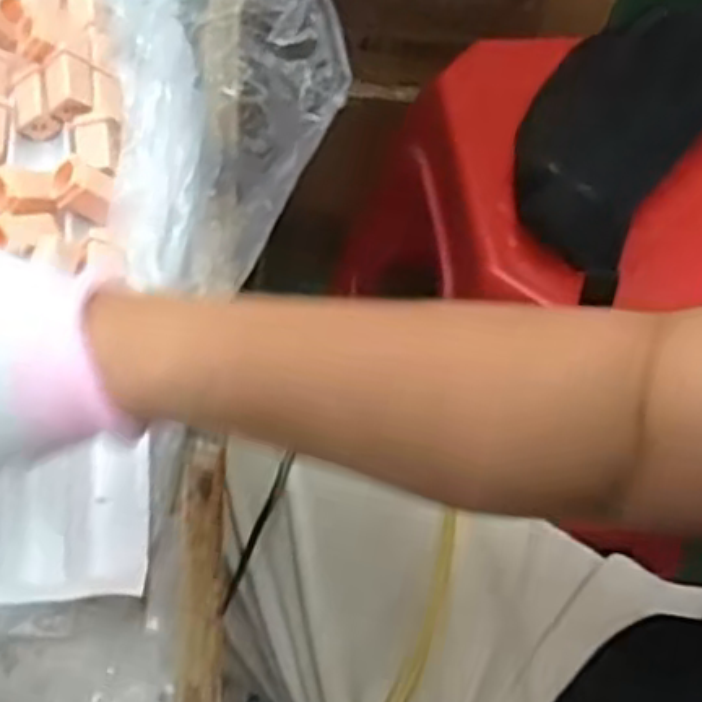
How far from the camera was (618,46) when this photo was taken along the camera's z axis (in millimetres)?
803

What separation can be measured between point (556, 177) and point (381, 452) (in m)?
0.444

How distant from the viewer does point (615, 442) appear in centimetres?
37.7

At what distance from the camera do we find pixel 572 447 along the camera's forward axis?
1.228 feet

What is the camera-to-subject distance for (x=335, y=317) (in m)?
0.364

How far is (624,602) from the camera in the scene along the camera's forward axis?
53.2 centimetres

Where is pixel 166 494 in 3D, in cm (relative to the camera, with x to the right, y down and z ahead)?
(-8.3, 6.5, 43.5)

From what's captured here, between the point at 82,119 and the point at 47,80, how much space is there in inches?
1.18

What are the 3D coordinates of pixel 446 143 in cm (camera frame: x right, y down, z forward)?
(7.1, -16.5, 83.6)

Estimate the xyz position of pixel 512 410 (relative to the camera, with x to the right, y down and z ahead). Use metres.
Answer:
(0.055, 0.022, 0.366)

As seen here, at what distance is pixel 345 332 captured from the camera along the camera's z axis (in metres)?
0.361

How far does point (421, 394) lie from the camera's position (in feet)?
1.192

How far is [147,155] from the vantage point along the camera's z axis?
1.608ft

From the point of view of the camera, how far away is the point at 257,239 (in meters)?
0.480

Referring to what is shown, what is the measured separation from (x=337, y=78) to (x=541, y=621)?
0.310 meters

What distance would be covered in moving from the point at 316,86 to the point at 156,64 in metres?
0.100
